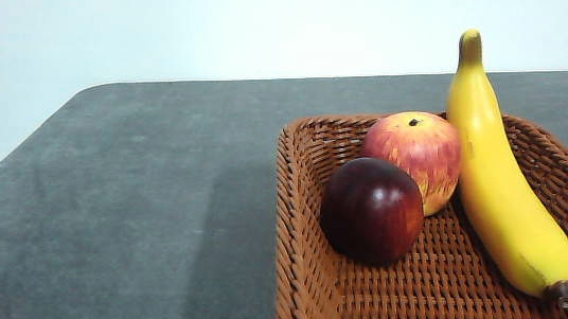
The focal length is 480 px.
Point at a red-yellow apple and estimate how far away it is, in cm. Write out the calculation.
Pixel: (421, 142)
Edge pixels: (383, 118), (455, 185)
Size in pixels = sqrt((455 - 383)^2 + (185 - 118)^2) = 98 px
True size ≈ 6.8 cm
Distance = focal length * true size / size in pixels = 480 * 6.8 / 98 = 33.3 cm
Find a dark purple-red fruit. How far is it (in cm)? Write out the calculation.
Pixel: (371, 202)
Edge pixels: (324, 188), (418, 232)
Size in pixels = sqrt((418 - 324)^2 + (232 - 188)^2) = 104 px
True size ≈ 6.3 cm
Distance = focal length * true size / size in pixels = 480 * 6.3 / 104 = 29.1 cm
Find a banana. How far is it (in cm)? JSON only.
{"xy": [527, 243], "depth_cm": 27.3}
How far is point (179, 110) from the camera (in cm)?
61.3
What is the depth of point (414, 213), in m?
0.29
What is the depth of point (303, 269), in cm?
23.5
